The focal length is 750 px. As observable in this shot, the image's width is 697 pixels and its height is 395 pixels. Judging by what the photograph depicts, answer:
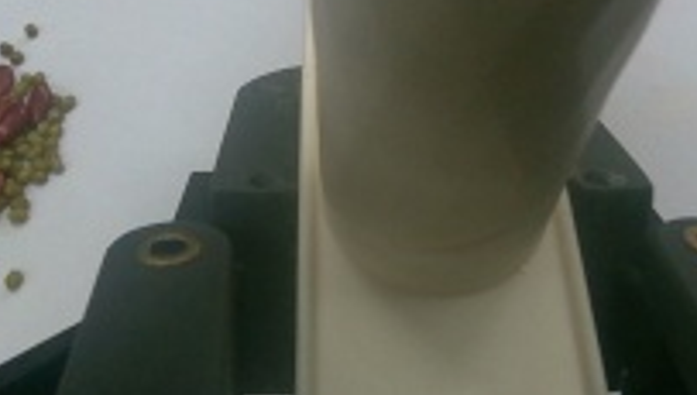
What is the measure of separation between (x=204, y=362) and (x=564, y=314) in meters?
0.037

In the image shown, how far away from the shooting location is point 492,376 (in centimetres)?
7.3

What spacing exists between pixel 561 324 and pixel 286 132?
0.039 m

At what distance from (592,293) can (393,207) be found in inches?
1.09

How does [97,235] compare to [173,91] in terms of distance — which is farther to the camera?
[173,91]

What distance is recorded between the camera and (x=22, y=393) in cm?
6.8

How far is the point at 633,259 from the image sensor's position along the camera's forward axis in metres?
0.081

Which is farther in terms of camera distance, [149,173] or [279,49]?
[279,49]

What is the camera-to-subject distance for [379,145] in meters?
0.067

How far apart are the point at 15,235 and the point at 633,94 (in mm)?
176

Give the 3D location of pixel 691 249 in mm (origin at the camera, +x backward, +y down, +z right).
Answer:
(-73, 5, 33)

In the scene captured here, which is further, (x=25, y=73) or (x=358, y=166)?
(x=25, y=73)

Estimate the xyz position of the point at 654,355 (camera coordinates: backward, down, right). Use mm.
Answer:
(-76, 16, 30)

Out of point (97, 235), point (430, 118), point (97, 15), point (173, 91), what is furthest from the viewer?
point (97, 15)

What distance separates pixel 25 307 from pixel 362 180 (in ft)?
0.482

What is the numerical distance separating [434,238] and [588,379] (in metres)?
0.020

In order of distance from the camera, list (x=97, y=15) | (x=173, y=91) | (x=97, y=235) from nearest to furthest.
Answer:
(x=97, y=235) < (x=173, y=91) < (x=97, y=15)

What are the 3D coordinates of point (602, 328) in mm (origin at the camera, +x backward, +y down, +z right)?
(-84, 14, 28)

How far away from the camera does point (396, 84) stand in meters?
0.060

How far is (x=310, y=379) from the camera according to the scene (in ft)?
0.241

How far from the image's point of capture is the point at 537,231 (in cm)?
7.8

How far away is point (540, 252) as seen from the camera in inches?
3.16

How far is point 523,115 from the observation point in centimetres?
6.0
